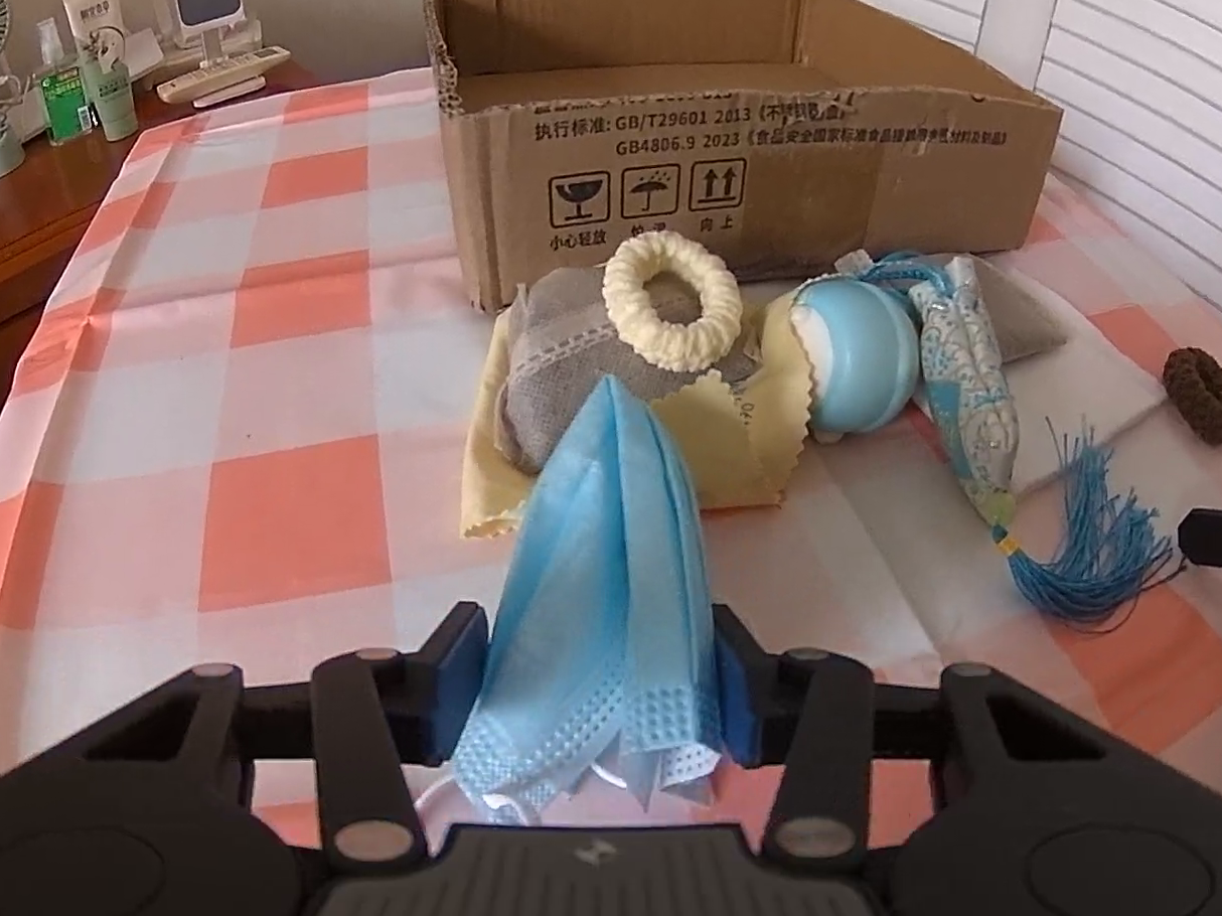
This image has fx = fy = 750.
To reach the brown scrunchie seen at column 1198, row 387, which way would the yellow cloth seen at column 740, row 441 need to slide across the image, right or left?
right
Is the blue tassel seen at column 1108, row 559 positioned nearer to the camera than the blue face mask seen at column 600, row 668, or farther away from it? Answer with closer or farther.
farther
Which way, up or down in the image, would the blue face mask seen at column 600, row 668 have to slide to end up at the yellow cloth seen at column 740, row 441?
up
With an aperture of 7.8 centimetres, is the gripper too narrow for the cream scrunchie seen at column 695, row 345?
no
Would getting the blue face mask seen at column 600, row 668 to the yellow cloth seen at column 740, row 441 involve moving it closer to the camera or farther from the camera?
farther
